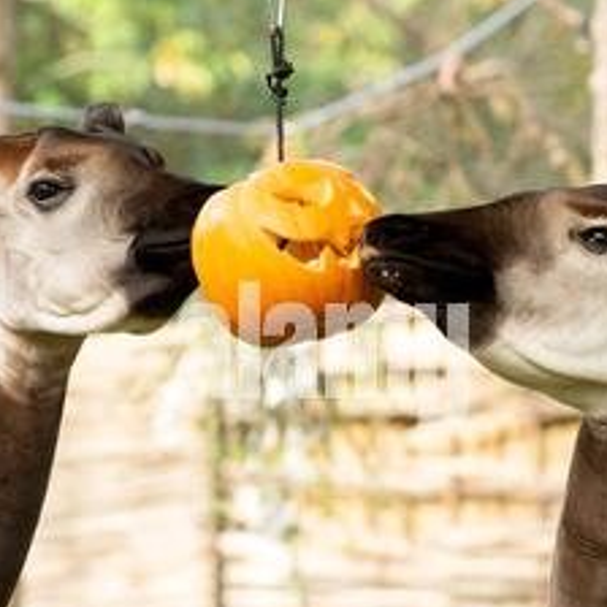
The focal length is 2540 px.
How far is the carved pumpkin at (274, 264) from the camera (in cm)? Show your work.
Edges: (198, 214), (379, 214)
True size ~ 24.5 cm
Size in pixels = 379 - 198 = 181 px
Distance = focal length * true size / size in pixels = 2540 * 24.5 / 181 = 343.8 cm
